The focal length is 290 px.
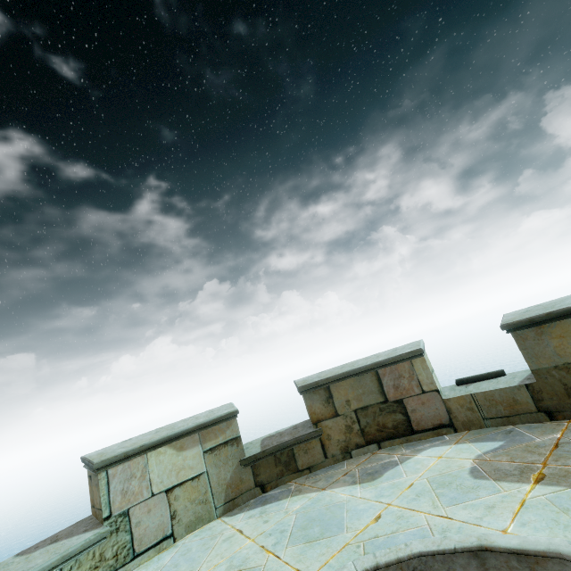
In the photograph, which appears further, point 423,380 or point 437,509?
point 423,380

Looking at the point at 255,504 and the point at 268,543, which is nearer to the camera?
the point at 268,543

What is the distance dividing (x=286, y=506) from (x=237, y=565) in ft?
3.69

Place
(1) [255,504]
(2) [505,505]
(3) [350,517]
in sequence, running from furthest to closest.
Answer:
(1) [255,504] → (3) [350,517] → (2) [505,505]

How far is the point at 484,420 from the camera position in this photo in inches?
178

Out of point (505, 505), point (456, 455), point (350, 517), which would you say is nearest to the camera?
point (505, 505)

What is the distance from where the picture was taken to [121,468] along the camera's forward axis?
409cm

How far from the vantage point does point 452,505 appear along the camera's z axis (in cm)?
295

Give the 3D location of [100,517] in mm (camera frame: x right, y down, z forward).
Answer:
(-2501, 3128, 3857)

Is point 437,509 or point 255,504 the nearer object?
point 437,509

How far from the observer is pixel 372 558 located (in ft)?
8.20

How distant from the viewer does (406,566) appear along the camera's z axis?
2.40 m

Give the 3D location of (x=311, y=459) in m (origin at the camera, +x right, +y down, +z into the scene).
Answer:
(0.47, 3.12, 5.11)

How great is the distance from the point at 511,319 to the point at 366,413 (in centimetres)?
283

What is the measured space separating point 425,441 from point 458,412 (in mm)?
727

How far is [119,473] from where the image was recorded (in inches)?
160

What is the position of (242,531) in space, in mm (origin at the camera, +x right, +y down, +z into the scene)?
(-581, 3301, 3834)

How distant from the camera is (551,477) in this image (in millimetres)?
2873

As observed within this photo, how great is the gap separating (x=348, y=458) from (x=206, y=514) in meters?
2.49

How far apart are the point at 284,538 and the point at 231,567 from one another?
63 centimetres

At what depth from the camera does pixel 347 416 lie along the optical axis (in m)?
5.26

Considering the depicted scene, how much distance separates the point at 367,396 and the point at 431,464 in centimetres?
150

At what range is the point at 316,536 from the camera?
319cm
